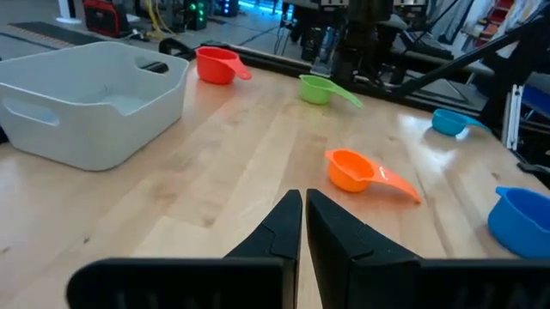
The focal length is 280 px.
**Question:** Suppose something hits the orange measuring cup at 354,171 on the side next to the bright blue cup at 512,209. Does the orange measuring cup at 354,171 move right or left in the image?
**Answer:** left

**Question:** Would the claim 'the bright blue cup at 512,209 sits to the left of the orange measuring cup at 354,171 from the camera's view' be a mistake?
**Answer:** yes

